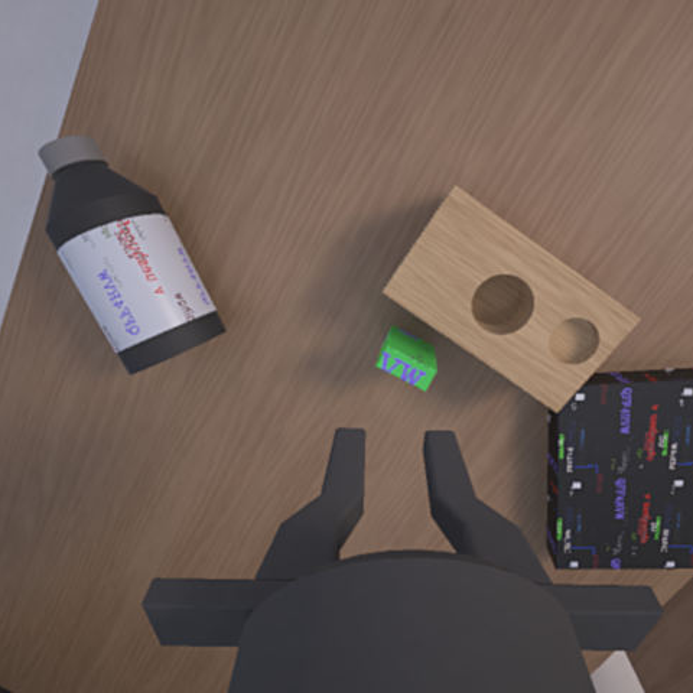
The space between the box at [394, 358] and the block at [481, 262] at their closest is 1.8 centimetres.
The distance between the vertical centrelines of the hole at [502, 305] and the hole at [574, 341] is 4.2 centimetres.
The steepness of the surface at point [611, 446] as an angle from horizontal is 0°.
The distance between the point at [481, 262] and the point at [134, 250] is 18.5 centimetres.
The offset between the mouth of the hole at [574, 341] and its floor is 0.8 centimetres.
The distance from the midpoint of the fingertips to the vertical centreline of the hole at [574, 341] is 8.9 centimetres.
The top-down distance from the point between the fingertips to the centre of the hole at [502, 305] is 5.7 centimetres.
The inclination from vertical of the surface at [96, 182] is 35°.
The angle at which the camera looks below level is 72°.
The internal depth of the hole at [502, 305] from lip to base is 2.6 centimetres.
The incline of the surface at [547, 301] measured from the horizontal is 0°.
